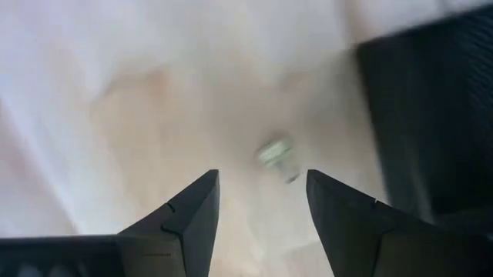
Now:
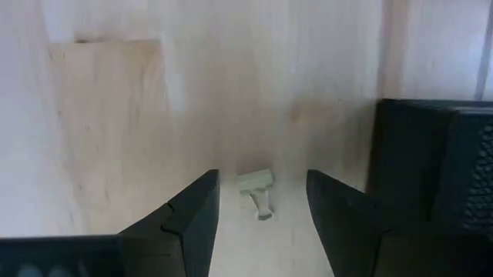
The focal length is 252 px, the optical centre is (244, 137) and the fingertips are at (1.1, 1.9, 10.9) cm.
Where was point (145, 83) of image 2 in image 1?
[163, 103]
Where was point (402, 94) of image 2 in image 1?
[374, 29]
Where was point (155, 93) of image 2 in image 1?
[173, 108]
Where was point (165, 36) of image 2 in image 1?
[167, 61]
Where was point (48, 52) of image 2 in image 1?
[90, 105]
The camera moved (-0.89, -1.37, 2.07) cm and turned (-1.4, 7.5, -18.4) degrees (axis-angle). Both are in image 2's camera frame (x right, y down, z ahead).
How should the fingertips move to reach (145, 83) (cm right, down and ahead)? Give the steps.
Same point in image 1: (163, 103)
Lens distortion: small
Corrected for the turn = (163, 103) rotated by (1.4, -7.5, 18.4) degrees = (142, 64)
Parallax in y = 64 - 83 = -19 px
Pixels from centre = 64 - 137 = -73 px
Depth = (focal length * move down - pixels from centre * move ahead) / parallax = (252 * (-1.37) - (-73) * 2.07) / (-19) = (-345.24 - (-151.11)) / (-19) = -194.13 / (-19) = 10.2 cm
Right of the camera = (x - centre x) * depth / focal length = (145 - 244) * 10.2 / 252 = -4.0 cm
Down from the camera = (y - centre y) * depth / focal length = (83 - 137) * 10.2 / 252 = -2.2 cm
Offset = (right, down, depth) - fingertips = (-4.0, -2.2, 10.2) - (1.1, 1.9, 10.9) = (-5.1, -4.1, -0.7) cm
Between the fingers? no
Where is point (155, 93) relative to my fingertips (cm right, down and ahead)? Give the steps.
Same point in image 1: (173, 108)
Lens distortion: small
Corrected for the turn = (173, 108) rotated by (1.4, -7.5, 18.4) degrees = (151, 73)
Parallax in y = 73 - 93 = -20 px
Pixels from centre = 73 - 137 = -64 px
Depth = (focal length * move down - pixels from centre * move ahead) / parallax = (252 * (-1.37) - (-64) * 2.07) / (-20) = (-345.24 - (-132.48)) / (-20) = -212.76 / (-20) = 10.6 cm
Right of the camera = (x - centre x) * depth / focal length = (155 - 244) * 10.6 / 252 = -3.7 cm
Down from the camera = (y - centre y) * depth / focal length = (93 - 137) * 10.6 / 252 = -1.9 cm
Offset = (right, down, depth) - fingertips = (-3.7, -1.9, 10.6) - (1.1, 1.9, 10.9) = (-4.8, -3.8, -0.3) cm
Between the fingers? no
